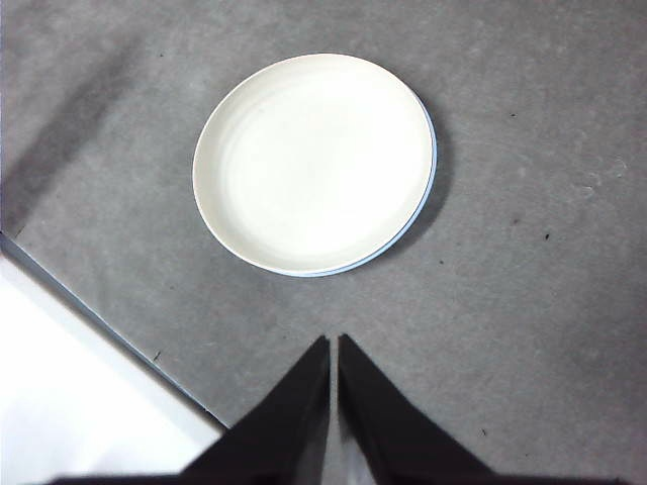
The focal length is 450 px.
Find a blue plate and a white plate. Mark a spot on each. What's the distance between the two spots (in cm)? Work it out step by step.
Blue plate: pixel (430, 163), depth ≈ 36.0 cm
White plate: pixel (314, 163), depth ≈ 40.6 cm
Offset across the image ≈ 9.3 cm
Depth offset = 40.6 - 36.0 = 4.6 cm
Distance = √(offset across the image² + depth offset²) = √(9.3² + 4.6²) = 10.4 cm
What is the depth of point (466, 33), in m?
0.418
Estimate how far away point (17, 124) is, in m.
0.528
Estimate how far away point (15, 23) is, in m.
0.594
